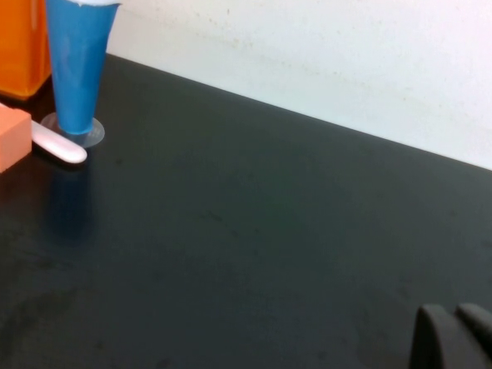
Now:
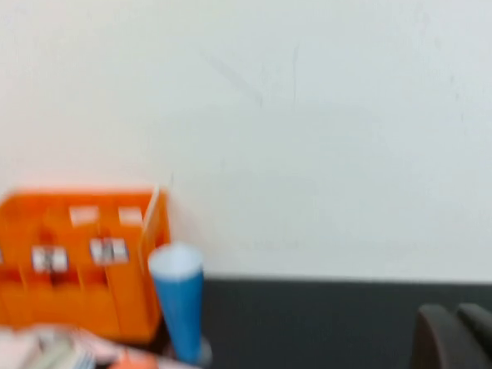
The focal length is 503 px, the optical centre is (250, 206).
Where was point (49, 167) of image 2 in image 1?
out of view
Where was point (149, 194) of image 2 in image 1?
out of view
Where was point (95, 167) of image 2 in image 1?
out of view
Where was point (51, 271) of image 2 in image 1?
out of view
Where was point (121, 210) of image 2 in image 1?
out of view
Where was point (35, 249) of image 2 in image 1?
out of view
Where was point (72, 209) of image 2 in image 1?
out of view
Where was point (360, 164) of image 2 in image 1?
out of view
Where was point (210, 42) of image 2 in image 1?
out of view
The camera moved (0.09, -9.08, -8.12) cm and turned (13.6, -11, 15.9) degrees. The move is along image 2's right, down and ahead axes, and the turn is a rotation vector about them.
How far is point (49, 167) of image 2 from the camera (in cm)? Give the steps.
In image 1: out of view, so can't triangulate
Depth ≈ 65.5 cm
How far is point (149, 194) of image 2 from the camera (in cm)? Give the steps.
In image 1: out of view, so can't triangulate
Depth ≈ 65.0 cm
